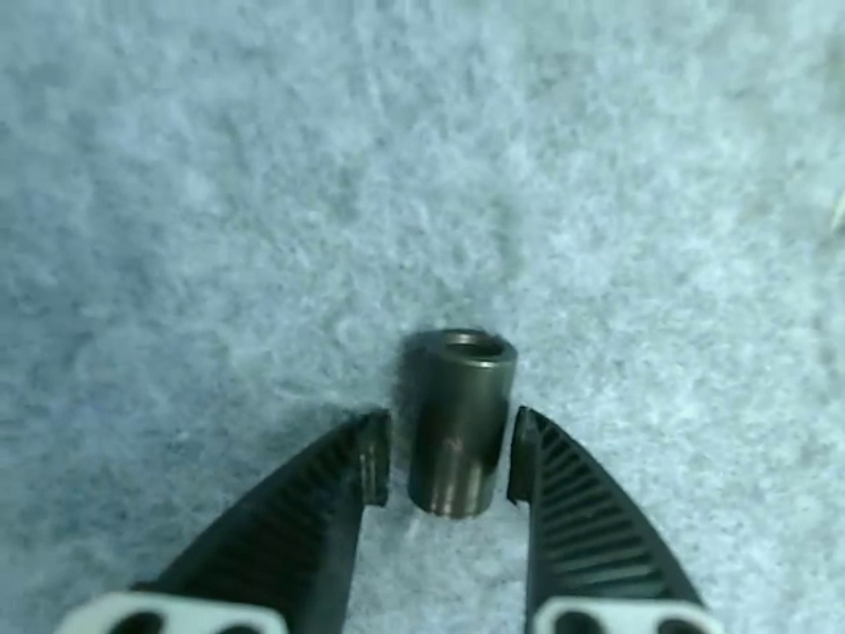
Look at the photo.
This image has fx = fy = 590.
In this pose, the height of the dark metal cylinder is 2 centimetres.
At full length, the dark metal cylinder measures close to 4 centimetres.
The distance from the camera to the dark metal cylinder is 11 centimetres.
